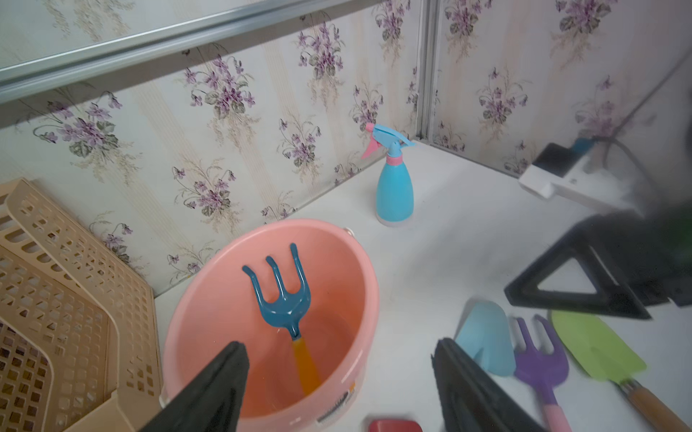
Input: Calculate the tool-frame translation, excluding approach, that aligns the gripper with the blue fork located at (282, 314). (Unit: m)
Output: 0.078 left, then 0.168 down
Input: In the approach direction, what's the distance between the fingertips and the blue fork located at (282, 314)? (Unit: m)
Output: 0.167
